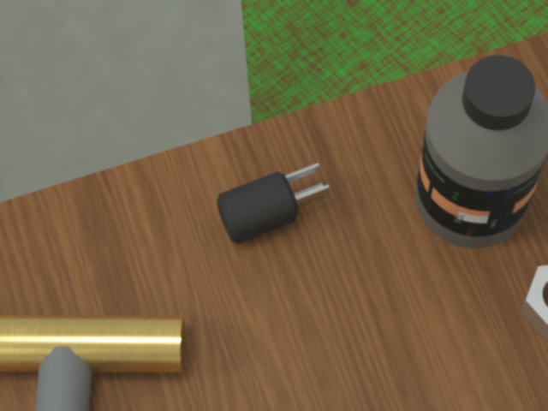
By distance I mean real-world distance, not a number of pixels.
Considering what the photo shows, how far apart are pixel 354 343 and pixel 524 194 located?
0.108 m

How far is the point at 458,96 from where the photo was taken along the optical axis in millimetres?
600

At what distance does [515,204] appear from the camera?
63.6 cm

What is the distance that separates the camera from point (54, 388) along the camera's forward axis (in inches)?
24.62

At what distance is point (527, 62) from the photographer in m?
0.717

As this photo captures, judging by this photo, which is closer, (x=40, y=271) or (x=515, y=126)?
(x=515, y=126)

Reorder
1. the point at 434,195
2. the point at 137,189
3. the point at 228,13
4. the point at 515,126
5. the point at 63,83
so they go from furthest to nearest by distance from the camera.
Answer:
the point at 228,13, the point at 63,83, the point at 137,189, the point at 434,195, the point at 515,126

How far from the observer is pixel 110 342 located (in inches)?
24.91

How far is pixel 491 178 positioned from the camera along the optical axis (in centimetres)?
60.2

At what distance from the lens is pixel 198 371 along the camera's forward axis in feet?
2.143

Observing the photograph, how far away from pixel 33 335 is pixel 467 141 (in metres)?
0.219

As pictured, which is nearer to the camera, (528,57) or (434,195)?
(434,195)

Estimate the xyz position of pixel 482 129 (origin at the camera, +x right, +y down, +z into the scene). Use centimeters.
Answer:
(9.0, -3.3, 59.1)

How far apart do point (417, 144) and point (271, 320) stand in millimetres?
121

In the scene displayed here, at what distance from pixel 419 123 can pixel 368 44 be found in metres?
0.972

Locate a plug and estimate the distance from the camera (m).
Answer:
(265, 204), 0.658 m

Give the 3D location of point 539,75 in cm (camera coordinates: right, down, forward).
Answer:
(13.9, -6.8, 71.4)

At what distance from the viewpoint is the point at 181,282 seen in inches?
26.45
